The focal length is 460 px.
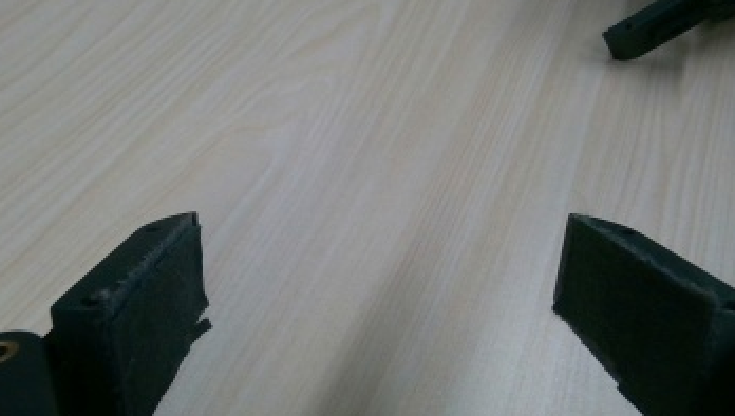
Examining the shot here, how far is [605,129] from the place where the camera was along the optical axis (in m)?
0.232

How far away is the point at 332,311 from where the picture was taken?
0.169 meters

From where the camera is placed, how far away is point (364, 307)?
0.172m

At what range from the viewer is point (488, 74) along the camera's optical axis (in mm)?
246

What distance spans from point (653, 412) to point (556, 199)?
14.1cm

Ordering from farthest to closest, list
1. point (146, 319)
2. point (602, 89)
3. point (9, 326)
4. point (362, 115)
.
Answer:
point (602, 89), point (362, 115), point (9, 326), point (146, 319)

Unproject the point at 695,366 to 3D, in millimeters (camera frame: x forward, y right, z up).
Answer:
(69, 47, -23)

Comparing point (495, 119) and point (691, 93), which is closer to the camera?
point (495, 119)

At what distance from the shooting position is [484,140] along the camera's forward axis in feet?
0.727

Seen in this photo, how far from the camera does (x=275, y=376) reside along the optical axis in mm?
155

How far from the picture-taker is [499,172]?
21.2 centimetres

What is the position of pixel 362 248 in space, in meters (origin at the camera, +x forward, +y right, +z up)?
(0.185, -0.002, -0.016)

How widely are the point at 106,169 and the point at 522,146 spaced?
0.189m

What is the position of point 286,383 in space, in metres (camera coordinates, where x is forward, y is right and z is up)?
(0.154, -0.028, -0.060)

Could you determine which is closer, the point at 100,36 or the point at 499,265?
the point at 499,265

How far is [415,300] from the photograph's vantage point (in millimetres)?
175

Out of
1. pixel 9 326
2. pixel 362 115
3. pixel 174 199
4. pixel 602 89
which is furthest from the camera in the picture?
pixel 602 89

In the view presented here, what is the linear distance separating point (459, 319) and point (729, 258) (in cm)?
12.2

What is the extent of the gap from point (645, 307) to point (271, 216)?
0.460 ft

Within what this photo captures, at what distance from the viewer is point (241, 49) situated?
9.44 inches

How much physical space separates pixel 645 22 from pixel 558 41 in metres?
0.043

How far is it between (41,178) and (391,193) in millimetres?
150

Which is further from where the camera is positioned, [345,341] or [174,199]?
[174,199]
